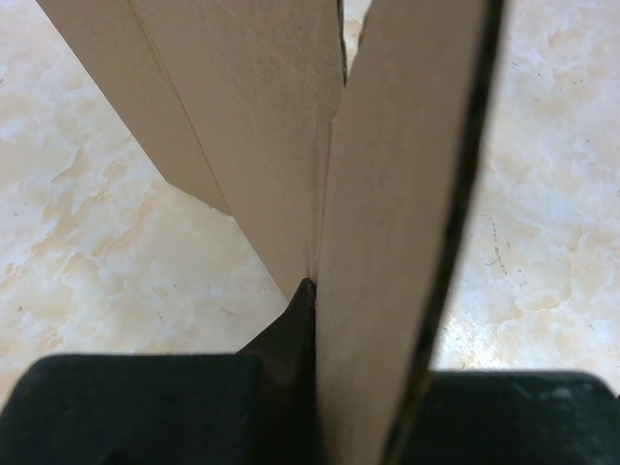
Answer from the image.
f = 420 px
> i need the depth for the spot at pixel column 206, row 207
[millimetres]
Looks like 254 millimetres.
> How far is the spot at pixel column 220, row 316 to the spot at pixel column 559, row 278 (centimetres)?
About 19.4 centimetres, straight-line.
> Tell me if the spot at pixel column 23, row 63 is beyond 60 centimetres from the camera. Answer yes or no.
no
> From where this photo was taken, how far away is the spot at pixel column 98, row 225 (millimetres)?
Looks like 250 millimetres.
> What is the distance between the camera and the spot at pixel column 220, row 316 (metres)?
Estimated at 0.231 metres.
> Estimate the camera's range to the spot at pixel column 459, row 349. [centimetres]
22.3 centimetres from the camera.
